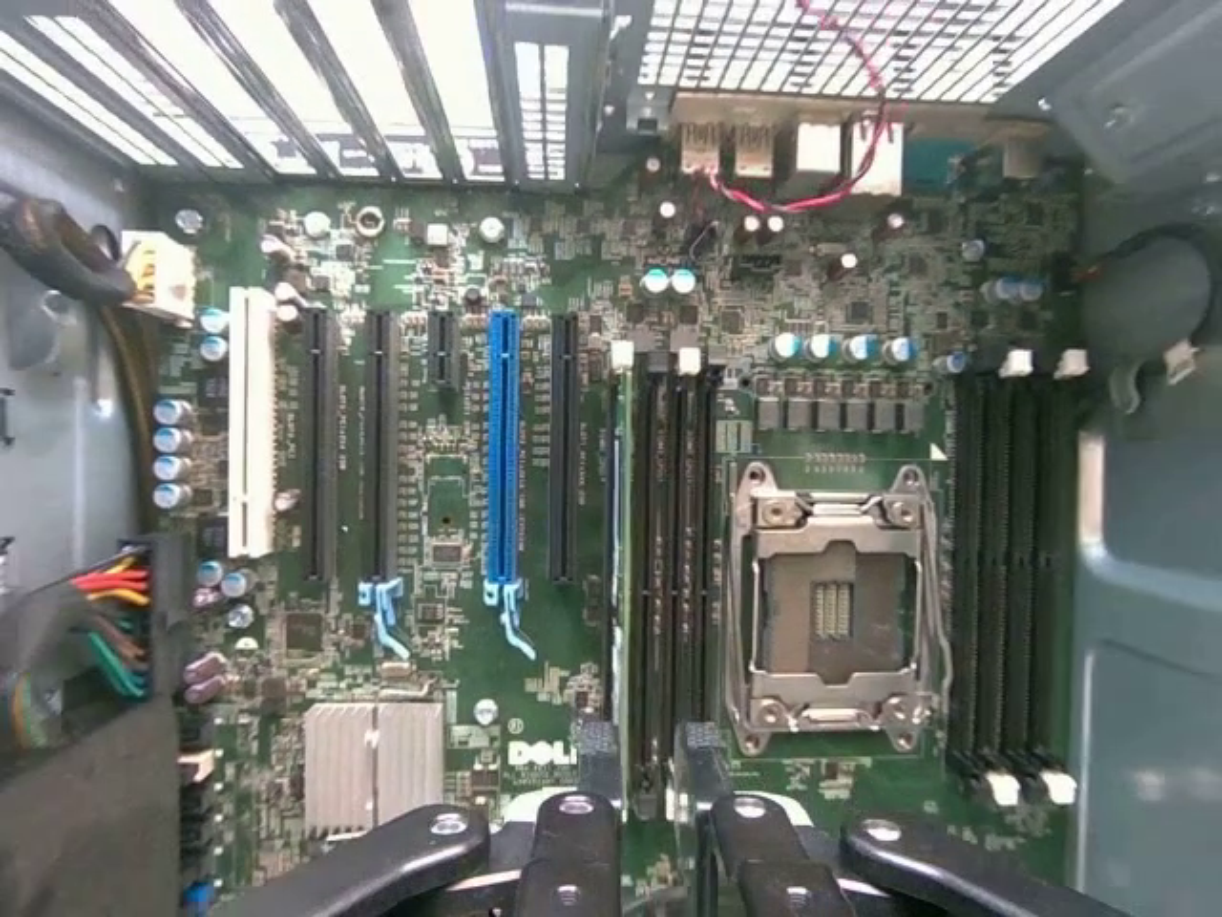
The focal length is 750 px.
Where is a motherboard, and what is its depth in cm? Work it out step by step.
Position in the image: (642, 453)
Endpoints: (191, 536), (1065, 508)
Span in the image = sqrt((1065 - 191)^2 + (536 - 508)^2) = 874 px
True span: about 30.9 cm
Distance from the camera = focal length * true span / span in the image = 750 * 30.9 / 874 = 26.5 cm
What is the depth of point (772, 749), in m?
0.269
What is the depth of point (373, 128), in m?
0.213
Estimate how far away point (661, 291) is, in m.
0.257
